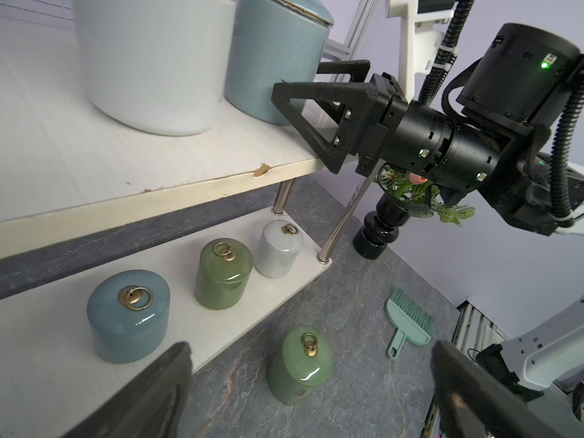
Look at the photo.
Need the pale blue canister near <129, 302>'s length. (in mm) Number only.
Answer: 98
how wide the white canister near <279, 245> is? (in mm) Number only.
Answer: 69
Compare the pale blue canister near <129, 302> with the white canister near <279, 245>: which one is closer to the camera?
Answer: pale blue canister
